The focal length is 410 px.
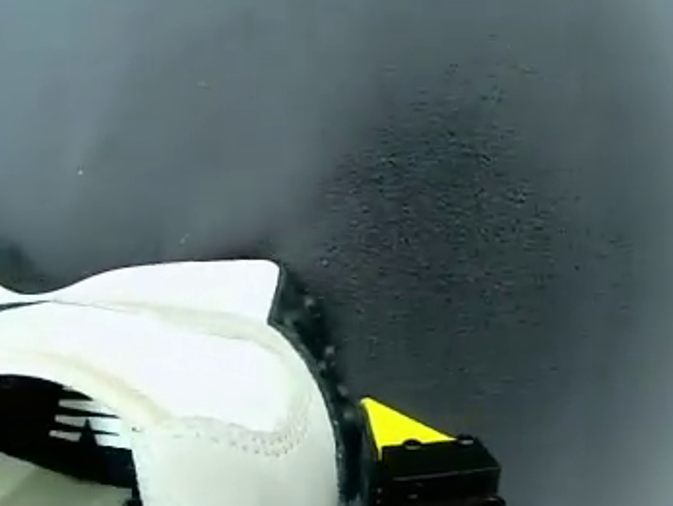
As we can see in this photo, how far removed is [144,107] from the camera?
0.512 feet

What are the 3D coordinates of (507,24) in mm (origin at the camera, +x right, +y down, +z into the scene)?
(71, -93, 139)

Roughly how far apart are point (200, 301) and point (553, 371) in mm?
132

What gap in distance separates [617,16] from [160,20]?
21.3 cm

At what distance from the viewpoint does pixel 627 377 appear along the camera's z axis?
0.137 metres

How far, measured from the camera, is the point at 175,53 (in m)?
0.154

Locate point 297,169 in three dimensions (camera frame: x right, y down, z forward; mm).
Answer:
(-14, -31, 150)

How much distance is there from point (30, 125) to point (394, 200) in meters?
0.189

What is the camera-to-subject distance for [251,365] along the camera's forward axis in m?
0.088

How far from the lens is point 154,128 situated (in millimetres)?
156

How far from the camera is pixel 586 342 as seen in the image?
13.9 cm

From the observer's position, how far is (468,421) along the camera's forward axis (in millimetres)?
145

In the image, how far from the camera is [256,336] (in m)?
0.101

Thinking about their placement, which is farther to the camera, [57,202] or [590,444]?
[57,202]

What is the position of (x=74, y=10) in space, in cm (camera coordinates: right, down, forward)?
(-14.1, -13.2, 16.0)

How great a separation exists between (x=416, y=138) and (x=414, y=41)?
0.133 feet

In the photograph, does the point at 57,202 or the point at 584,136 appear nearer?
the point at 584,136

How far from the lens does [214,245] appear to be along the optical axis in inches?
6.06

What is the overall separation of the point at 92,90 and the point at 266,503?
18.7 centimetres

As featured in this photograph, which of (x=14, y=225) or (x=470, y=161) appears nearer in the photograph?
(x=470, y=161)

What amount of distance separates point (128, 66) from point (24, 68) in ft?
0.276
